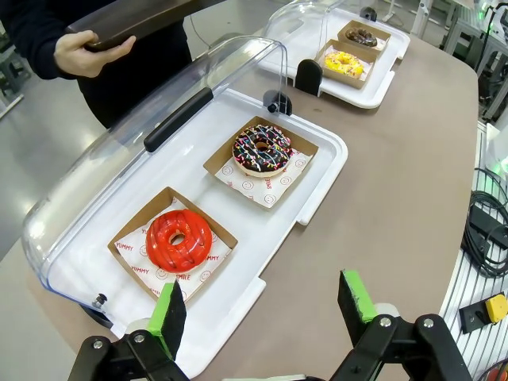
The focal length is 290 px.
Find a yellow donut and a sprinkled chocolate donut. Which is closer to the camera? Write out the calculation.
Yellow donut: at (343, 63), depth: about 59.2 cm
Sprinkled chocolate donut: at (262, 150), depth: about 45.2 cm
Comparison: 45.2 < 59.2
Answer: sprinkled chocolate donut
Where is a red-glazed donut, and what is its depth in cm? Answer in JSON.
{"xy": [180, 257], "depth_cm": 35.8}
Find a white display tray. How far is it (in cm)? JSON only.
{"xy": [225, 299], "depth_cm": 36.1}
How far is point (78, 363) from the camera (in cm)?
7.1
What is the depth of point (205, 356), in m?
0.314
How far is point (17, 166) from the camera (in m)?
1.639
